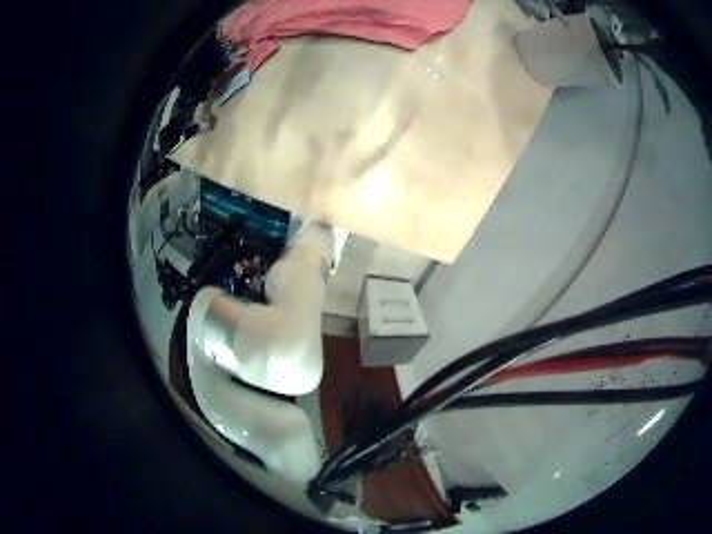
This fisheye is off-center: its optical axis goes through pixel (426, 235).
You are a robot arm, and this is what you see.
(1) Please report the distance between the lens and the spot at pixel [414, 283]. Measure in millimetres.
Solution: 1427
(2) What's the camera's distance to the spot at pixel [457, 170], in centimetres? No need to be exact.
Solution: 33
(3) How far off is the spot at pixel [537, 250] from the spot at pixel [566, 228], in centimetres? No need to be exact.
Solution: 16
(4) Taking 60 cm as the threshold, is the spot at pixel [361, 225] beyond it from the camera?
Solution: no
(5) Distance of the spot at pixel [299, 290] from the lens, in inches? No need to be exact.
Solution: 6
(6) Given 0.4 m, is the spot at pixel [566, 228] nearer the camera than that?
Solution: no
